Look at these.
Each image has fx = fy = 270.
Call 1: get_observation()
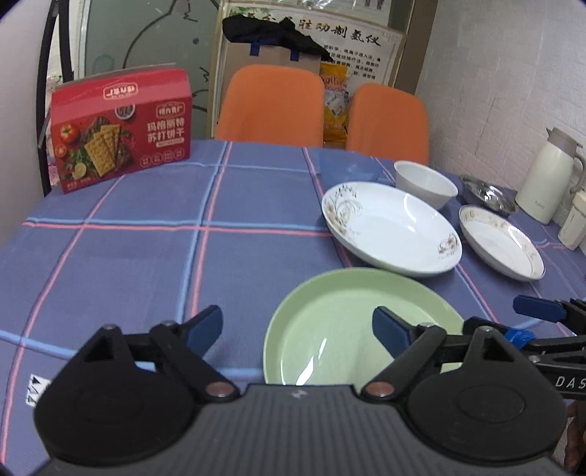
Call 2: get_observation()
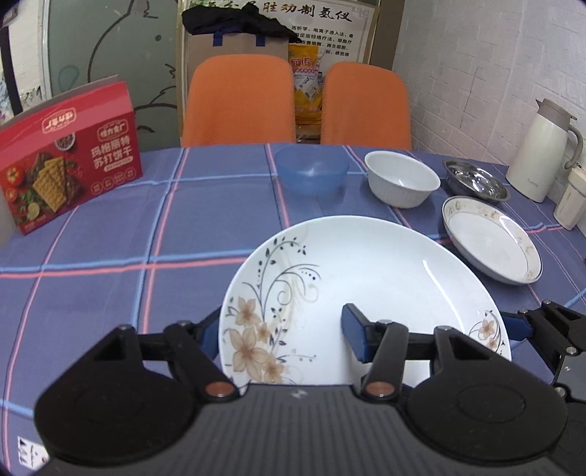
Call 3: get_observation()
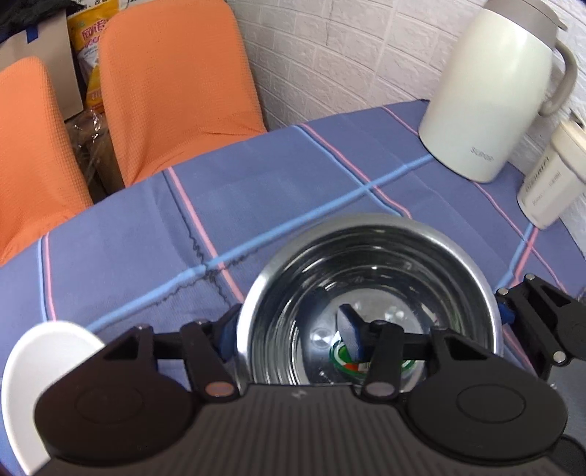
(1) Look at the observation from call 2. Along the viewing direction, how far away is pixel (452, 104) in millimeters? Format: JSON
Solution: {"result_mm": 856}
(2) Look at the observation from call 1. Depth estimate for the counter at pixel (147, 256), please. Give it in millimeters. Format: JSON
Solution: {"result_mm": 236}
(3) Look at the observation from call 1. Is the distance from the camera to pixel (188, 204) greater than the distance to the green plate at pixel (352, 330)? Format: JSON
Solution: {"result": true}
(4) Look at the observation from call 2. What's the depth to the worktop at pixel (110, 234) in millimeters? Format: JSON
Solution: {"result_mm": 268}
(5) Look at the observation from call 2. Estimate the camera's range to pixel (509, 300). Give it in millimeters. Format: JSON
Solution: {"result_mm": 259}
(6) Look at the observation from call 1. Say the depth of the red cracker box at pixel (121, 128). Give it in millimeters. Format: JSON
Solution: {"result_mm": 306}
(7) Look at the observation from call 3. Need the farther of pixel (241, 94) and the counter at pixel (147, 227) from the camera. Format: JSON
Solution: {"result": "pixel (241, 94)"}
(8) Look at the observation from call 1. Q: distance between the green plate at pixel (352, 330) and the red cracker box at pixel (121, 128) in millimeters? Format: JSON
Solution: {"result_mm": 396}
